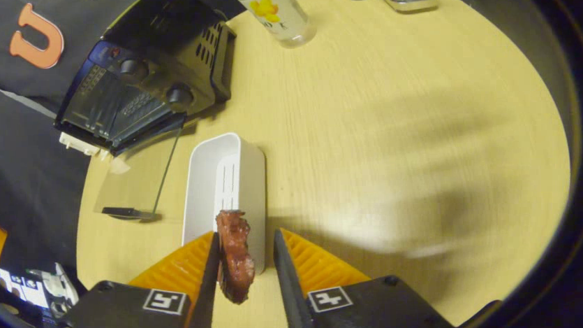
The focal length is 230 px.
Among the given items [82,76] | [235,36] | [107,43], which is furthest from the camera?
[235,36]

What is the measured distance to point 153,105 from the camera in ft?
1.051

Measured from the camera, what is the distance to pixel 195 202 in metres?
0.196

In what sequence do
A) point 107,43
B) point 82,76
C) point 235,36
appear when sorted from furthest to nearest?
point 235,36
point 82,76
point 107,43

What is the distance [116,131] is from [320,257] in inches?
19.03

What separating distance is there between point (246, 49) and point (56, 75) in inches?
31.51

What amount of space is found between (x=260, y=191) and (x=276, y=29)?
216 millimetres

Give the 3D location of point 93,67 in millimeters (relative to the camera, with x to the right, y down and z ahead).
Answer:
(-225, -129, 158)

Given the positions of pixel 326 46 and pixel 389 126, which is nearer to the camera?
pixel 389 126

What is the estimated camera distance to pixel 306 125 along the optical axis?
8.44 inches

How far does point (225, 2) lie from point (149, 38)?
0.424m

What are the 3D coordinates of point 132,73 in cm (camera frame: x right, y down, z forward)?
(-16.1, -10.8, 16.9)

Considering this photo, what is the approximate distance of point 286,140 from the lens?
21.9 centimetres

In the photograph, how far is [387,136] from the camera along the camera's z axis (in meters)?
0.175

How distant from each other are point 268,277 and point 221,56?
0.330 metres

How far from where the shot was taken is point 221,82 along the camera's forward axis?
26.9cm

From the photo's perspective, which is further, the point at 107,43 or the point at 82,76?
the point at 82,76

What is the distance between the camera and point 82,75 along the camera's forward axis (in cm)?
16.2

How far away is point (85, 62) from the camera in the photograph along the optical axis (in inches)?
5.70

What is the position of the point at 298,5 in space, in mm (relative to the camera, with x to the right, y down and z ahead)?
(23, -213, 206)

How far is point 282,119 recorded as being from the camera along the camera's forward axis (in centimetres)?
23.0

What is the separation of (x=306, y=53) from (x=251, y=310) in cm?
32.7

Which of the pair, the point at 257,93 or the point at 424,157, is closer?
the point at 424,157
